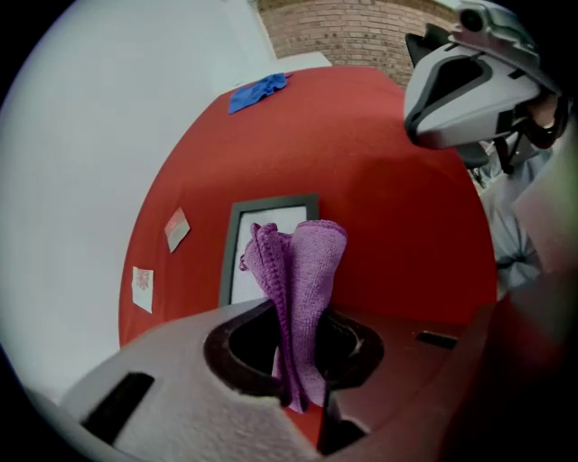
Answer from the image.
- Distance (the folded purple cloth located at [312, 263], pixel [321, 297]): 0.9 inches
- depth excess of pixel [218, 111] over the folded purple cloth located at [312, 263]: 12.2 inches
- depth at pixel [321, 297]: 3.0 inches
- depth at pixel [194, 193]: 9.1 inches
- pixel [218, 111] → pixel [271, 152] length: 17.7 inches
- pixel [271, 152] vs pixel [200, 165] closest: Pixel [271, 152]
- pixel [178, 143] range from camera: 15.4 inches
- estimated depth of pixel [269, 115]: 10.6 inches
